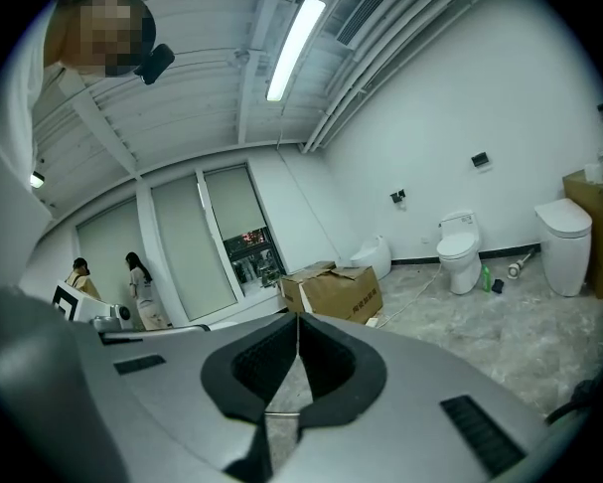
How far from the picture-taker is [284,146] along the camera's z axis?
8.395 feet

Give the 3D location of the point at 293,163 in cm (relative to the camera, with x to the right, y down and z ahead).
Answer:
(-14.2, -143.3, 255.9)

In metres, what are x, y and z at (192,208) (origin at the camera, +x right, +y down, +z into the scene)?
(-1.664, -0.499, 1.950)

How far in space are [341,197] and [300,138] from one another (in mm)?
1387

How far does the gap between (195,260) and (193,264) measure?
0.06 meters

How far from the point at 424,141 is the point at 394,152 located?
428mm

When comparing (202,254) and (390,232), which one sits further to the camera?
(390,232)

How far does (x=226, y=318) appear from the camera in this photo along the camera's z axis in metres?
1.84

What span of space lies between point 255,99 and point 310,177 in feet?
5.08

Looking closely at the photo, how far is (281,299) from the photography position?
84.40 inches

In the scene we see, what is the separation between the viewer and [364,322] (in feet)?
4.15

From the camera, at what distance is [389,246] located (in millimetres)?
2287

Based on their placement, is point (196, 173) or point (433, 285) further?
point (196, 173)

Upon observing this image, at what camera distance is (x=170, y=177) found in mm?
1777

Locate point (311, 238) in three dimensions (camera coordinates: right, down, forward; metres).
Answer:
(0.163, -0.056, 2.447)

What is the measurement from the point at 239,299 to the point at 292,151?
2.71 meters

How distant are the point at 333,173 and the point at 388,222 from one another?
1.44 metres

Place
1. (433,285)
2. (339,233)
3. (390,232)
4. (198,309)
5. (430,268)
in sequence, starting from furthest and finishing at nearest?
(339,233), (390,232), (198,309), (430,268), (433,285)

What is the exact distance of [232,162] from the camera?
7.329 ft

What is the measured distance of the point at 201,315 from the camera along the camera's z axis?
1.80m

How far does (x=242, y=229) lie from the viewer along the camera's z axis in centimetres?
228.0

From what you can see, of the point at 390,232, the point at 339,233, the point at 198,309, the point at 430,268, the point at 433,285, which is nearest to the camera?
the point at 433,285

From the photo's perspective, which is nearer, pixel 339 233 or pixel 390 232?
pixel 390 232
